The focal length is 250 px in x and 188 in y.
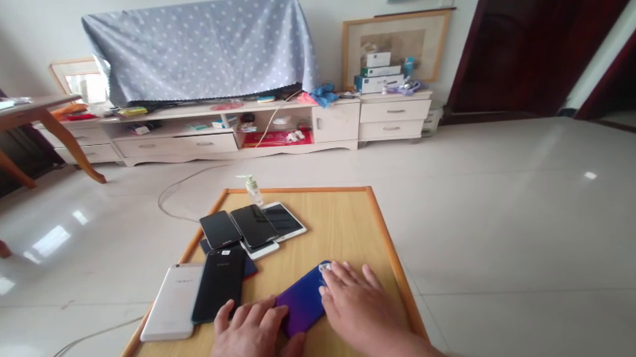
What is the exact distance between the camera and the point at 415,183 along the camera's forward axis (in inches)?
67.40

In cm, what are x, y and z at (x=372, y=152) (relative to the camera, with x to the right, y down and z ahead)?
(40.6, -27.1, 200.9)

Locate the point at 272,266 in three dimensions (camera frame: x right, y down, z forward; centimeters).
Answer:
(-9.3, 22.8, 50.4)

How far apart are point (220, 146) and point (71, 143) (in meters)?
0.929

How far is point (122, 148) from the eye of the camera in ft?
6.202

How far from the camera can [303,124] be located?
214.3cm

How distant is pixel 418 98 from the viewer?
68.58 inches

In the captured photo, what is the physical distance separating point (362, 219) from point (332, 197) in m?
0.119

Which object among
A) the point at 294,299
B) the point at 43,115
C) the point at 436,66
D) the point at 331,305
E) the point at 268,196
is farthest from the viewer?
the point at 436,66

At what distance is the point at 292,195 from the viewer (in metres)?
0.721

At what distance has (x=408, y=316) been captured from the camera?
0.427 m

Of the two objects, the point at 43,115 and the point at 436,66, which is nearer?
the point at 43,115

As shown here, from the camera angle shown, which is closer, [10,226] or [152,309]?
[152,309]

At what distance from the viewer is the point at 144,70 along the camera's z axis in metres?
1.568

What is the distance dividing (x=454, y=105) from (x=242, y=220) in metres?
2.369

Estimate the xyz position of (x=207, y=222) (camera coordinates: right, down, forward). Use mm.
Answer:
(-277, 146, 612)

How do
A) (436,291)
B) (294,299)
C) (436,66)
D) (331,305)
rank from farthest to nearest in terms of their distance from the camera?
(436,66)
(436,291)
(294,299)
(331,305)

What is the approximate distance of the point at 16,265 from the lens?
1.207 m

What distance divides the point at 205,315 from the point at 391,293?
1.023 feet

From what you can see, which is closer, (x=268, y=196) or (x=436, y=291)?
(x=268, y=196)

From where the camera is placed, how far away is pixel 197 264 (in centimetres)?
50.4

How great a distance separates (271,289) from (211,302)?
10.4 cm

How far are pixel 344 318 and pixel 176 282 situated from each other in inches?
12.38
